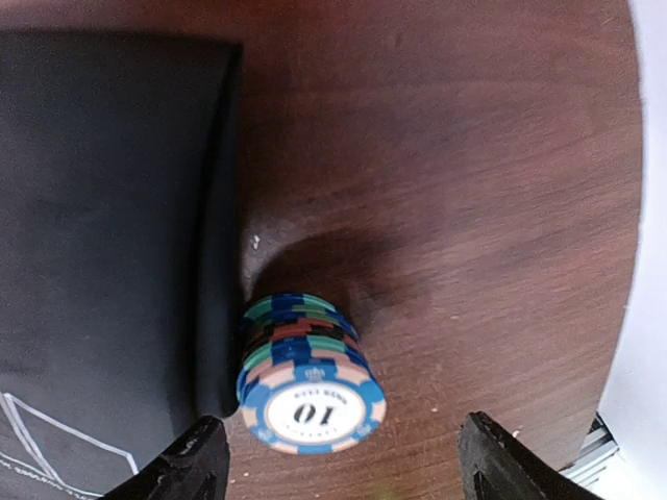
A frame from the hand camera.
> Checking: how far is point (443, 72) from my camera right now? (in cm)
About 8.6cm
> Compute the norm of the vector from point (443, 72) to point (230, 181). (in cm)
About 6.3cm
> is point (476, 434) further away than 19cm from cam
No
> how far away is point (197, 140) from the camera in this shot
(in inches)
About 2.8in
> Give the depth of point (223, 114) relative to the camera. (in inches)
About 2.8in
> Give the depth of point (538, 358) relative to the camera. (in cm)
About 13.8cm
